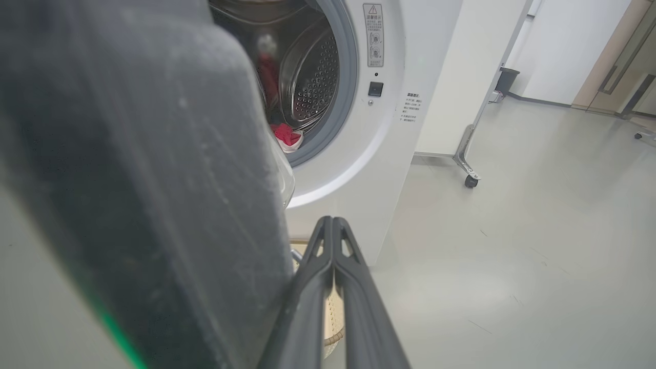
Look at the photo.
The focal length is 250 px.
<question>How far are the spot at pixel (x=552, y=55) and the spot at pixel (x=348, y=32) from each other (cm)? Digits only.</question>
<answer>321.2</answer>
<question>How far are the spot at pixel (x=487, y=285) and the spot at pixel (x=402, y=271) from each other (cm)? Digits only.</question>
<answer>24.2</answer>
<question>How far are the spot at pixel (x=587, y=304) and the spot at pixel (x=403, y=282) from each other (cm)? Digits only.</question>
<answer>53.9</answer>
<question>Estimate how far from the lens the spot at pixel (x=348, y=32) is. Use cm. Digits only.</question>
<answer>33.3</answer>
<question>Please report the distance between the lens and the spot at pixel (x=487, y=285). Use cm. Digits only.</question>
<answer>68.2</answer>
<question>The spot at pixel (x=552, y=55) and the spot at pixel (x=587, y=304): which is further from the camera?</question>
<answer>spot at pixel (x=552, y=55)</answer>
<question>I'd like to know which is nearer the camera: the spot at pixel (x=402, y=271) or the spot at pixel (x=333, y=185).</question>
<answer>spot at pixel (x=333, y=185)</answer>
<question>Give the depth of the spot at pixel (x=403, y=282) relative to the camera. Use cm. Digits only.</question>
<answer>65.2</answer>
